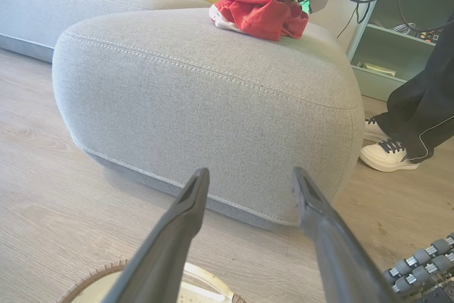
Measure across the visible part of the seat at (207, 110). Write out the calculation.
Real size ≈ 52.6 cm
Edge pixels: (52, 79), (362, 141)
Size in the image = √((362 − 52)² + (141 − 79)²) = 316 px
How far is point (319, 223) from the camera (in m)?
0.073
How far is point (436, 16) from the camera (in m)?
1.206
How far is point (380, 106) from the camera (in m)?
1.382
